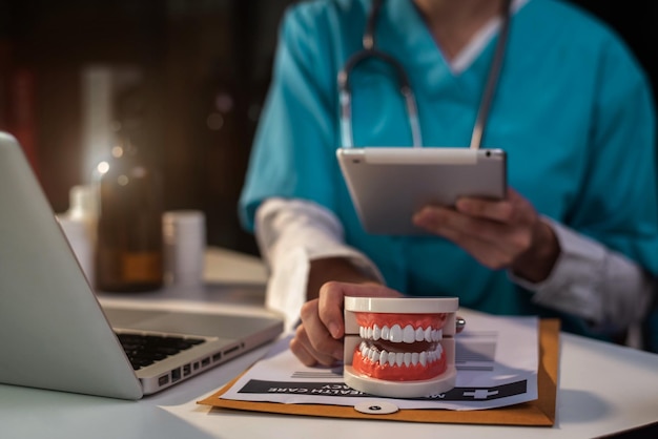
Give the true size of the teal scrub sleeve at (295, 121) along its longest axis. A rough figure will do. -> 0.3 meters
What distance separates the teal scrub sleeve at (295, 121) from the camera? A rough figure will do. -> 1.4 meters
Report the depth value at the manila envelope. A rough figure will do. -> 0.9 meters
Estimate how far from the lens the white coat sleeve at (593, 284) is. A rough figure will do. -> 1.3 meters
0.1 meters of clearance, enough for the amber jar? Return a boolean. -> true
